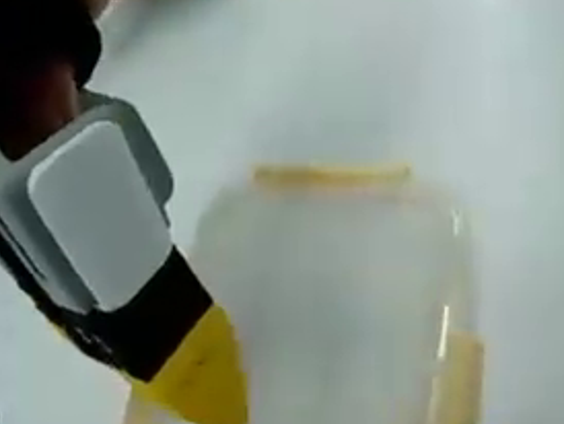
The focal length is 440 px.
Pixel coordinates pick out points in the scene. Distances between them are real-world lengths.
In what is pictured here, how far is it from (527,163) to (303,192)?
0.130m

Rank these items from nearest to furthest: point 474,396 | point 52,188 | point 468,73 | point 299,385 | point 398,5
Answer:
point 52,188 < point 474,396 < point 299,385 < point 468,73 < point 398,5

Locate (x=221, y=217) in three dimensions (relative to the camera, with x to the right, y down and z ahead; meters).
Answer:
(-0.039, 0.003, 0.280)

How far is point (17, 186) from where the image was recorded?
56 millimetres

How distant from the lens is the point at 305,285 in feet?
0.752

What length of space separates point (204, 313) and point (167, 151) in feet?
0.876

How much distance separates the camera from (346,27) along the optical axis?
33.1cm

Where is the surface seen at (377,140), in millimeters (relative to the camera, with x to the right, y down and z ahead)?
(57, -43, 257)

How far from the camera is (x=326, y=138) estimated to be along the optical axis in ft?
0.902

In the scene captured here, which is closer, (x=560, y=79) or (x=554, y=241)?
(x=554, y=241)

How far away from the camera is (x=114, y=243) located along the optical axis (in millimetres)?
70

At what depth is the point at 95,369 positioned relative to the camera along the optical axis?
0.869 ft

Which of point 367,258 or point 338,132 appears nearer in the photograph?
point 367,258

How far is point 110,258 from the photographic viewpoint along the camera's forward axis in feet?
0.228

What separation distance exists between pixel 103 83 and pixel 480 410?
49.4cm

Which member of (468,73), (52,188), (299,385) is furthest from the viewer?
(468,73)

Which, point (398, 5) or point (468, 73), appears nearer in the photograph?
point (468, 73)

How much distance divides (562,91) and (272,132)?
19.3 cm

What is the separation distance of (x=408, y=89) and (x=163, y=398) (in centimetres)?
24.1

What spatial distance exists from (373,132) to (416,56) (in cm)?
7.3

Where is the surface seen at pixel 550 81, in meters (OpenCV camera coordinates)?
(0.163, -0.086, 0.226)

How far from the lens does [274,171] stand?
0.914 feet

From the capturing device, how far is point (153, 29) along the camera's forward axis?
491 millimetres
